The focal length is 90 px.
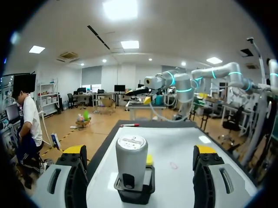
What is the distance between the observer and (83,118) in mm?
2136

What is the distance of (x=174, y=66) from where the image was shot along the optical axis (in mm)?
4862

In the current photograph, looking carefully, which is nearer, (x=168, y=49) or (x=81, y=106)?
(x=168, y=49)

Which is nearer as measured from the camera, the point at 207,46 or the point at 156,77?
the point at 156,77

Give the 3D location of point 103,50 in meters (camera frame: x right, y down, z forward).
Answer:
(-1.522, -2.285, 2.974)

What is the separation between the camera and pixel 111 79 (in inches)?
194.80

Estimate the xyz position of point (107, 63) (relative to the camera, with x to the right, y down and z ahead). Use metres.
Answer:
(-1.903, -2.509, 4.573)

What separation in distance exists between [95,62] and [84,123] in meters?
3.64

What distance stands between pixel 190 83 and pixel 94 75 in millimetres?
5548

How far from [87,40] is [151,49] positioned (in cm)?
236.5

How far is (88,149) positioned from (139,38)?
320.3cm

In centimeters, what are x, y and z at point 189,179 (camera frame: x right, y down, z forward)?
(16.1, 24.4, 20.5)

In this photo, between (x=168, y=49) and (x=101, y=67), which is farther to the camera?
(x=101, y=67)

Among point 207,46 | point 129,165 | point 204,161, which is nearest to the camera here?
point 204,161

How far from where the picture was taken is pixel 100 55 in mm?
3434

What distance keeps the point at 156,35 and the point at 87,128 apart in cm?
329.0

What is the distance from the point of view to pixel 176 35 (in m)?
1.85

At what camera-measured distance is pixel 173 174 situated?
24.6 centimetres

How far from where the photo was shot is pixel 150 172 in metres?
0.17

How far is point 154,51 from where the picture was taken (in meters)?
3.26

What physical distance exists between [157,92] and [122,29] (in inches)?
94.86

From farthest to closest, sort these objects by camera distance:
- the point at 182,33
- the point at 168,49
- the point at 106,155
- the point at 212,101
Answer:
the point at 212,101 > the point at 168,49 > the point at 182,33 > the point at 106,155

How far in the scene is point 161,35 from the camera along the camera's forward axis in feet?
6.52
